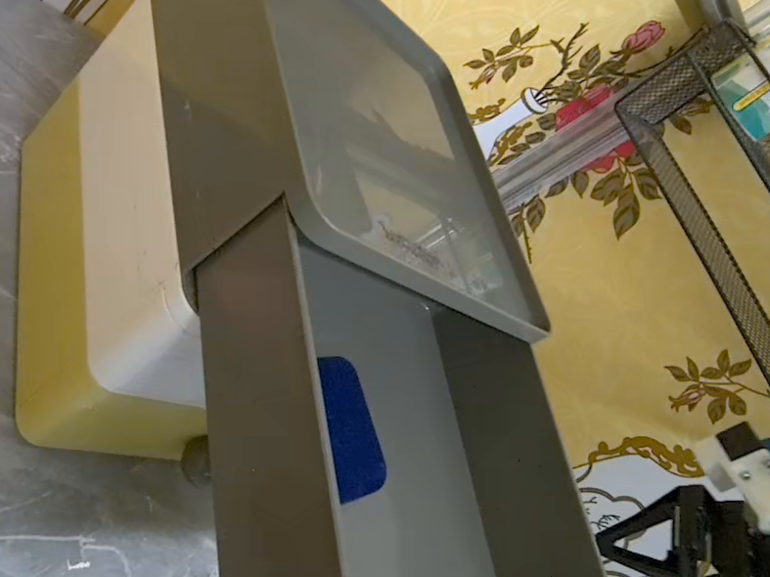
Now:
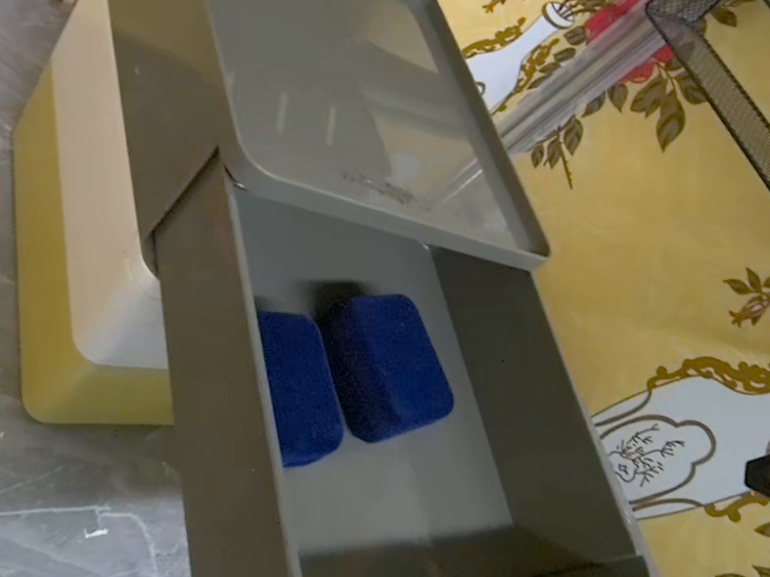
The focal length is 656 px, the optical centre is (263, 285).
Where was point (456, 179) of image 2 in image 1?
[472, 249]
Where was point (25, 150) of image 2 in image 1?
[38, 163]
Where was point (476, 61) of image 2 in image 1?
hidden
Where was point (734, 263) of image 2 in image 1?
[676, 351]
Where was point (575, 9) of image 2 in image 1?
[550, 97]
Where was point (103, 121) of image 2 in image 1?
[140, 149]
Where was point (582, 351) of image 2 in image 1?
hidden
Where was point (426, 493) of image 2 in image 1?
[425, 551]
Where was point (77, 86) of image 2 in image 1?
[110, 110]
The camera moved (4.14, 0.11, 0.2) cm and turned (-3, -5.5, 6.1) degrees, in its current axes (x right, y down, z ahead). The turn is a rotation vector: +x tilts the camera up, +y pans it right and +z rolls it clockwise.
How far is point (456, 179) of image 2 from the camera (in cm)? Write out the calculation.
In image 1: (472, 249)
Lens distortion: small
With the camera's turn undone = (472, 249) rotated by (3, 5.5, -6.1) degrees = (538, 186)
Parallax in x = 538 - 456 = 82 px
Pixels from centre = 538 - 263 = 275 px
Depth = (focal length * move right - pixels from centre * move ahead) / parallax = (656 * 4.14 - 275 * 0.2) / 82 = (2715.84 - 55) / 82 = 2660.84 / 82 = 32.4 cm
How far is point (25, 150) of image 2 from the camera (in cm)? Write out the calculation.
In image 1: (38, 163)
Lens distortion: small, but non-square pixels can throw off triangulation
Depth ~ 41.4 cm
